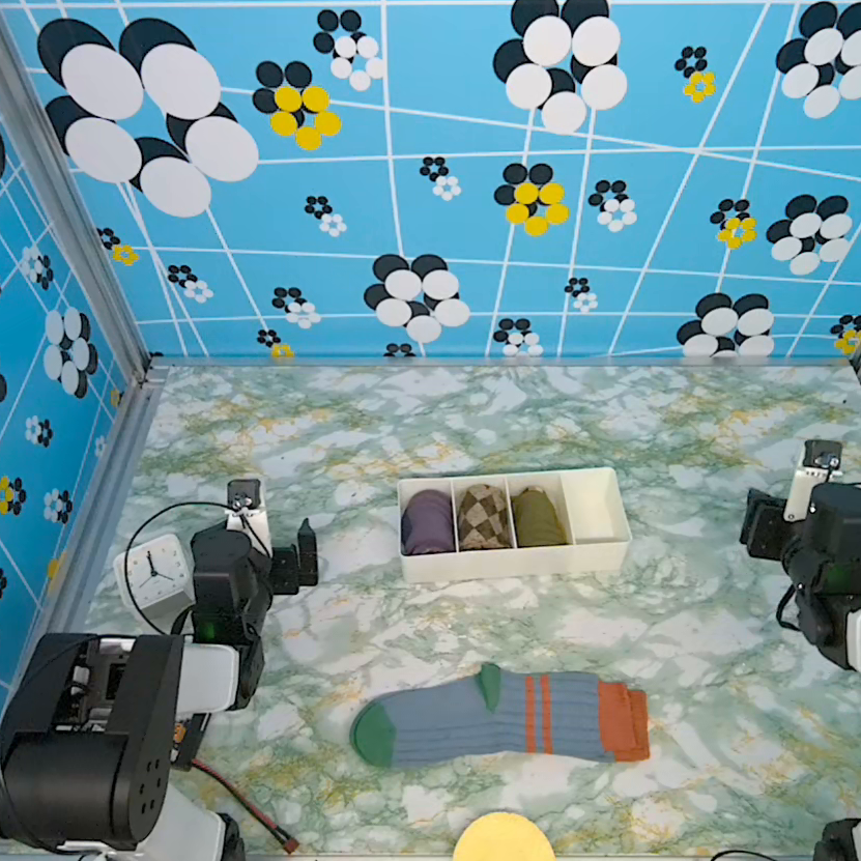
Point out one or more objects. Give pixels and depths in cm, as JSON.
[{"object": "red black cable", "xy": [290, 845], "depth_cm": 78.5}]
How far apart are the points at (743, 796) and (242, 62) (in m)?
1.004
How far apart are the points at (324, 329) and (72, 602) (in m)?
0.531
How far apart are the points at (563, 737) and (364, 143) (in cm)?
76.5
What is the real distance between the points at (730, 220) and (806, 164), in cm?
12.0
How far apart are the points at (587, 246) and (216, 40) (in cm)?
55.2
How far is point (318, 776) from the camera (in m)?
0.831
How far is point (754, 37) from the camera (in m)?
0.882
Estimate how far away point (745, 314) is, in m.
1.202
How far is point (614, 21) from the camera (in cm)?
86.9
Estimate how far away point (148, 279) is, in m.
1.141
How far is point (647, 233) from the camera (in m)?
1.096
